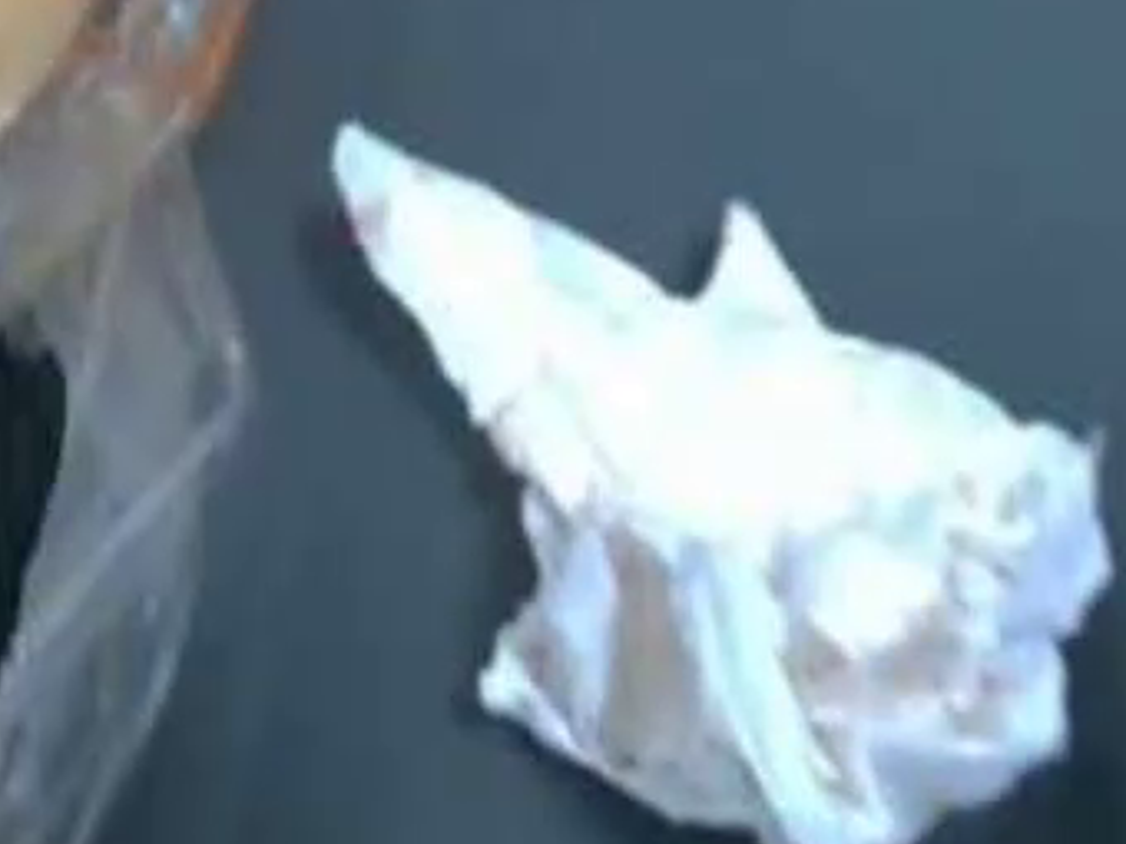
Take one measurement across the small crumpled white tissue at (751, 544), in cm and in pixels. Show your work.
Physical span ≈ 6.2 cm
Edge pixels: (424, 336), (1063, 743)
Apparent span = √((1063 - 424)² + (743 - 336)²) = 758 px
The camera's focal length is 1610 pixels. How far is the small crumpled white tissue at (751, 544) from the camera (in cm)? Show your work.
Depth = focal length · physical span / apparent span = 1610 · 6.2 / 758 = 13.2 cm
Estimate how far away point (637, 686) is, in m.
0.13
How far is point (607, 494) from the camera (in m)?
0.13
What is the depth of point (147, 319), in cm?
15.2
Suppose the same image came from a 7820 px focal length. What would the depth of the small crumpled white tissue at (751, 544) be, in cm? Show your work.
Depth = focal length · physical span / apparent span = 7820 · 6.2 / 758 = 64.0 cm
